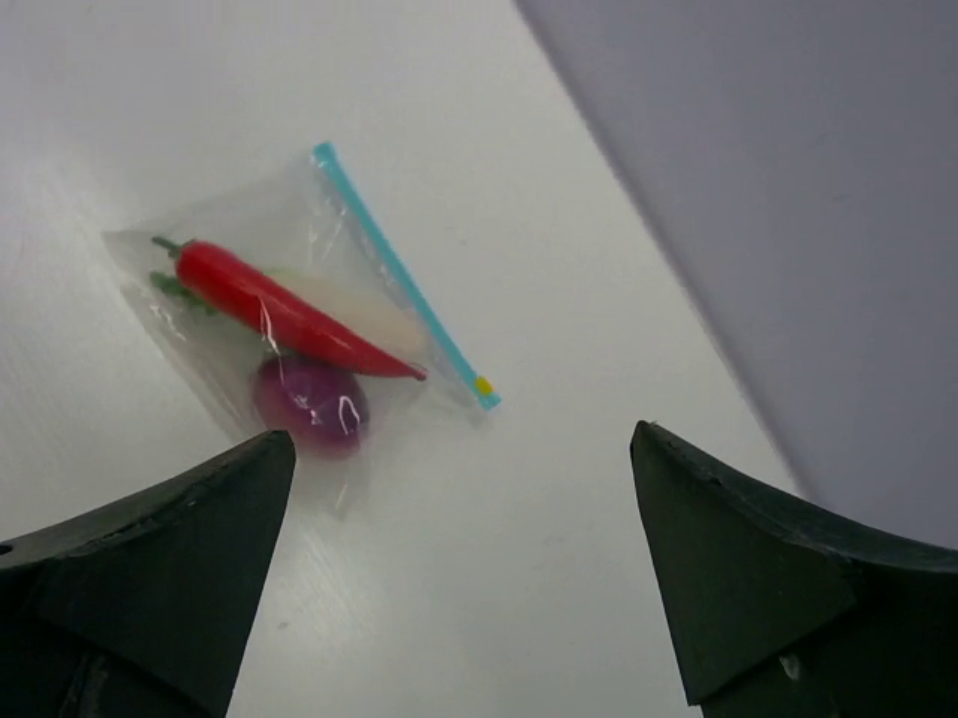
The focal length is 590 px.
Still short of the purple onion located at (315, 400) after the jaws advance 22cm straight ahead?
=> no
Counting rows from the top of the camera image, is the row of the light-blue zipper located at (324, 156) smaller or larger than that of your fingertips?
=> smaller
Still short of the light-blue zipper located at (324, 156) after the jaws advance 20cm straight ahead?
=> yes
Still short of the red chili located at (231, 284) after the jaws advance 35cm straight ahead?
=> no
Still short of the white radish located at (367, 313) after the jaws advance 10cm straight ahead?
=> yes
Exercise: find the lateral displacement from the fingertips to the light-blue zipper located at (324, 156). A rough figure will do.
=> left by 4in
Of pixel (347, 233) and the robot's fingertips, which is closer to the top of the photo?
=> pixel (347, 233)
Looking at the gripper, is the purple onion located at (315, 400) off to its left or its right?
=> left
